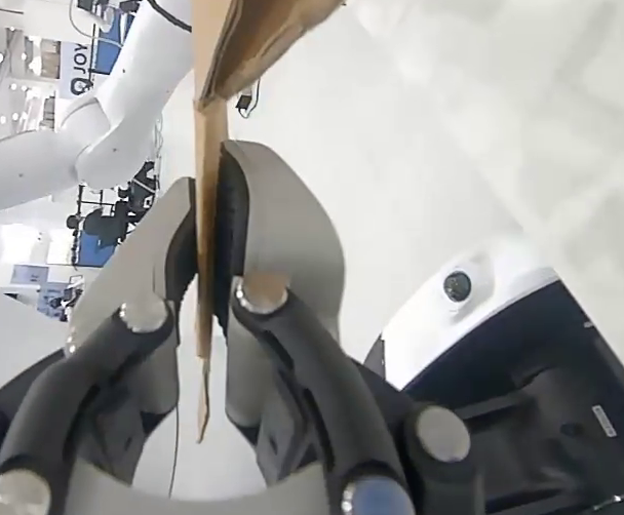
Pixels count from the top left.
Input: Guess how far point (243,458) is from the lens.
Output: 46.2 centimeters.
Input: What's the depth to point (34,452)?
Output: 6.3 centimeters.
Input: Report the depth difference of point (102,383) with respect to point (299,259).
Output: -2.7 centimeters.
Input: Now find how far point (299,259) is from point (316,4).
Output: 4.8 centimeters.
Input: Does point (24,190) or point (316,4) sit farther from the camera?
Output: Point (24,190).
